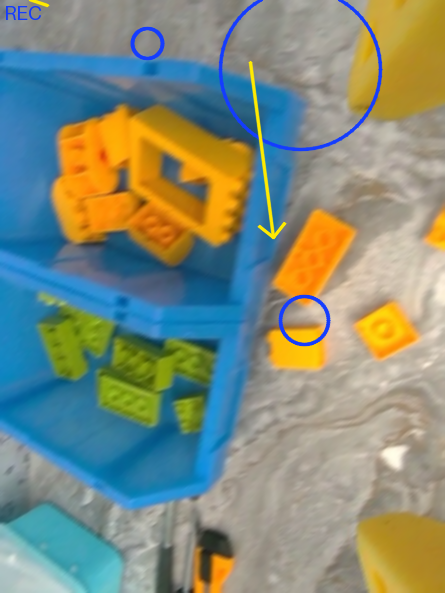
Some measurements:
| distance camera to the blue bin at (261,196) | 30.2 cm |
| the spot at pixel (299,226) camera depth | 35.2 cm |
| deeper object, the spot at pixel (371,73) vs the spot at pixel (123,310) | the spot at pixel (123,310) |
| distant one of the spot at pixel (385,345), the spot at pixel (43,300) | the spot at pixel (43,300) |
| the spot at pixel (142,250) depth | 41.3 cm |
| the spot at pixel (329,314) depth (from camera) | 35.1 cm |
